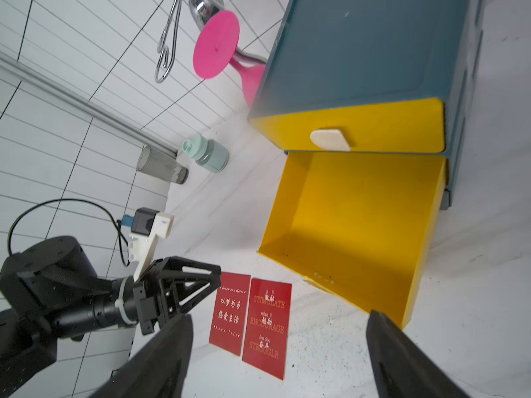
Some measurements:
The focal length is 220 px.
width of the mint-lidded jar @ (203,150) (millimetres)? 76
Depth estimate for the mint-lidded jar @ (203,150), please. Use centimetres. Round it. 60
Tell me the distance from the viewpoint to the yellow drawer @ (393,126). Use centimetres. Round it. 18
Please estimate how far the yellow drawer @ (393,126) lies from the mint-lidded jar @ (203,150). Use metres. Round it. 0.52
